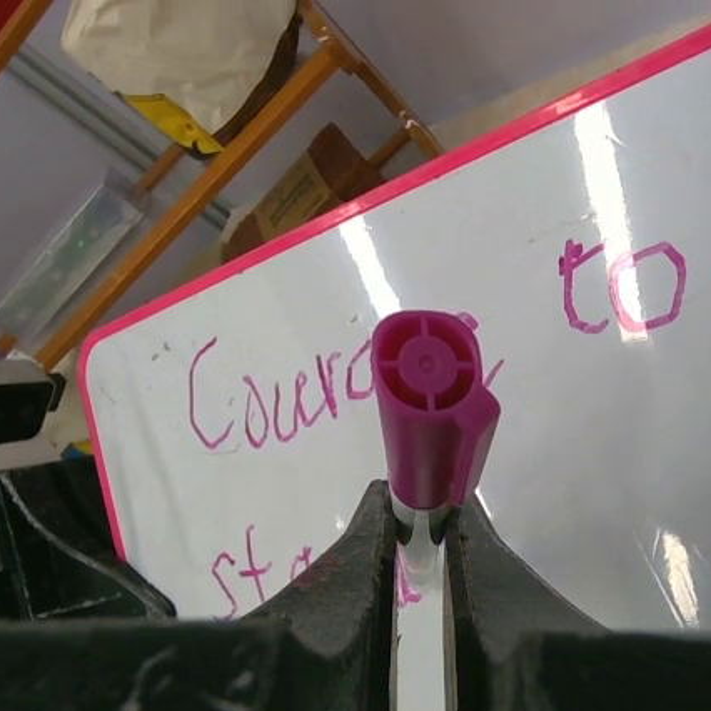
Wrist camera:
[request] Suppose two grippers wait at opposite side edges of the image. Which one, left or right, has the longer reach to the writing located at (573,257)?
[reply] Left
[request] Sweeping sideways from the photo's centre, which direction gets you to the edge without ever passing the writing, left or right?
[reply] Left
